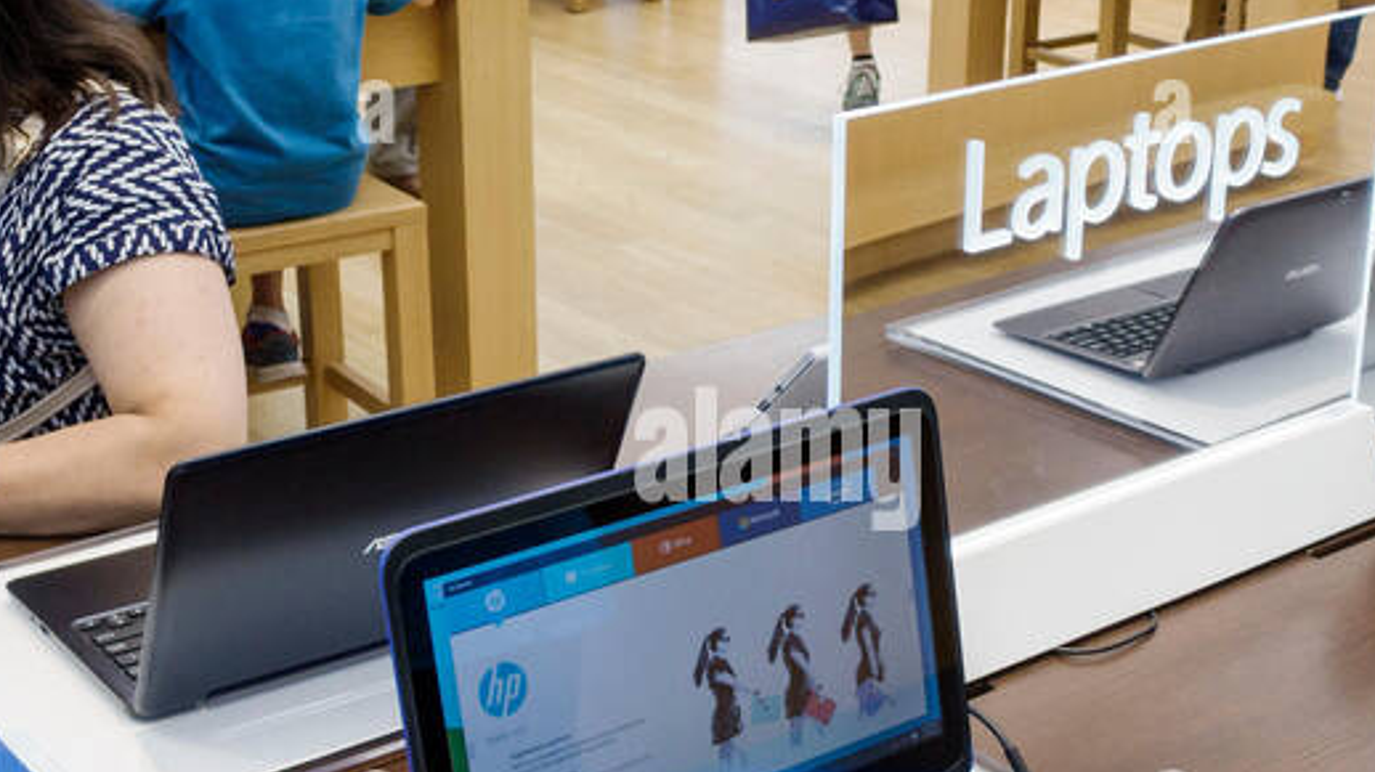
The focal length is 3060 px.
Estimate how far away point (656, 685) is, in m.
1.39
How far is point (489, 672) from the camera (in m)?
1.33
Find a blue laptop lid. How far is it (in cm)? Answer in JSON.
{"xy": [672, 672], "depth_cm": 139.5}
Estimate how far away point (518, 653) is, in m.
1.34
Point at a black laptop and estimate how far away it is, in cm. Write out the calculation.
Position in the image: (309, 534)
Endpoints: (75, 653), (641, 370)
Apparent size = sqrt((641 - 75)**2 + (653 - 370)**2) = 633 px
Real size ~ 32.8 cm
Distance from the camera = focal length * real size / apparent size = 3060 * 32.8 / 633 = 158.6 cm
